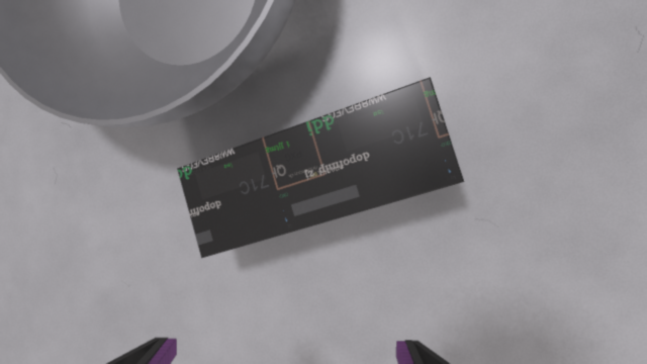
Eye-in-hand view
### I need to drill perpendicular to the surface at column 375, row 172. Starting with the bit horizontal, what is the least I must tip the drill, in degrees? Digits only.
90

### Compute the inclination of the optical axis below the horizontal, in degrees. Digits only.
75

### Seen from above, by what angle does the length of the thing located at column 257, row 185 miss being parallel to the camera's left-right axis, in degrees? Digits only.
17

